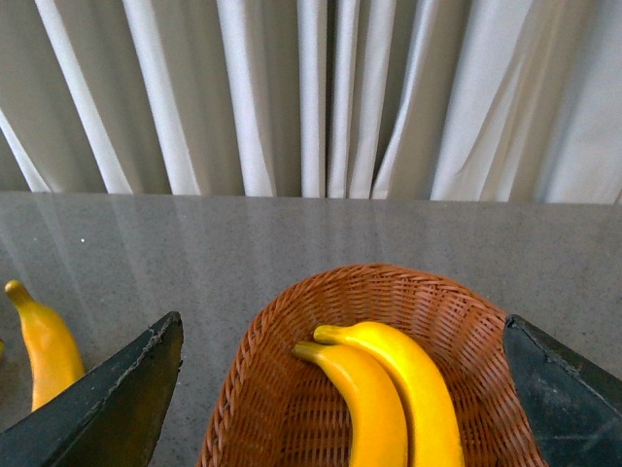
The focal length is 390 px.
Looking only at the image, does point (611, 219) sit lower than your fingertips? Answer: no
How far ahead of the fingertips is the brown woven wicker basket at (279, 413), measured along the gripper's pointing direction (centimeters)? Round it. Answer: about 12cm
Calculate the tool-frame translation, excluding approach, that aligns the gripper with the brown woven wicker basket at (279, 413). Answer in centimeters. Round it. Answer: 3cm to the left, then 21cm down
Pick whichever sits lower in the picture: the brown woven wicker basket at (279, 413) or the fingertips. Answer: the brown woven wicker basket at (279, 413)
